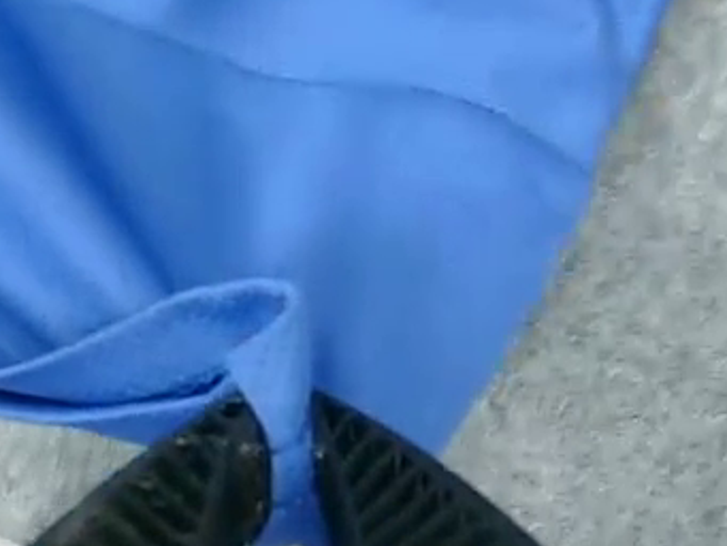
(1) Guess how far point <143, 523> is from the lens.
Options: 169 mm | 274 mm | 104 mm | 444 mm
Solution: 104 mm
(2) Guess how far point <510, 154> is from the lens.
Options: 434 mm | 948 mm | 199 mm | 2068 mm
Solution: 199 mm
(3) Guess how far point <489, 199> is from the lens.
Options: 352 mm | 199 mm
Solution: 199 mm
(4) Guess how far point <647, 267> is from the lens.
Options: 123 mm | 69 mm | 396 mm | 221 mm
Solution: 221 mm
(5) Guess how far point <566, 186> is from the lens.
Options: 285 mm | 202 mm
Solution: 202 mm
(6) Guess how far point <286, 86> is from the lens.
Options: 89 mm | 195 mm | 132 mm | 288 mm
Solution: 195 mm
